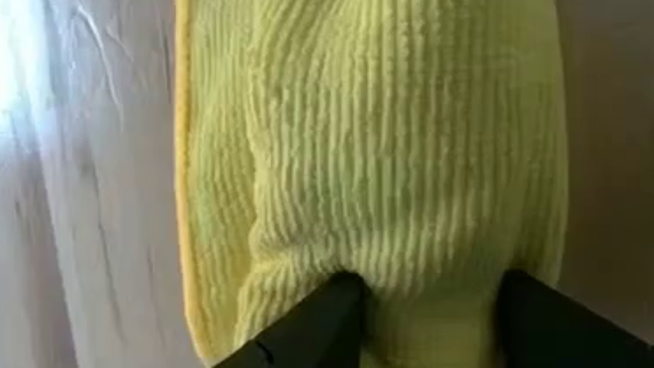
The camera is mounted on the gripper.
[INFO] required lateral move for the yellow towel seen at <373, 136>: left
